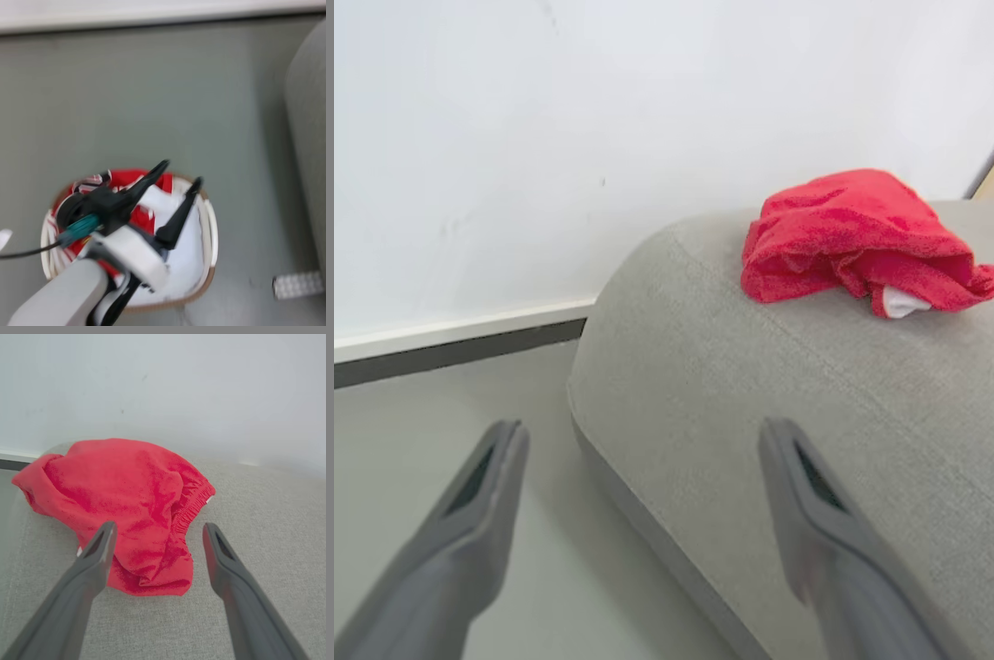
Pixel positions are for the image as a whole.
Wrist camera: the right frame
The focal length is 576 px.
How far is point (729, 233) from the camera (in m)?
0.511
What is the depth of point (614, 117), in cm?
68.0
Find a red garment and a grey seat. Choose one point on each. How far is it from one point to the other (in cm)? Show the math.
Red garment: at (852, 231), depth ≈ 39.9 cm
Grey seat: at (993, 436), depth ≈ 37.8 cm
Gap across the image ≈ 16.7 cm
Depth gap = 39.9 − 37.8 = 2.1 cm
Straight-line distance = √(gap across the image² + depth gap²) = √(16.7² + 2.1²) = 16.8 cm
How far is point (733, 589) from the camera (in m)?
0.489
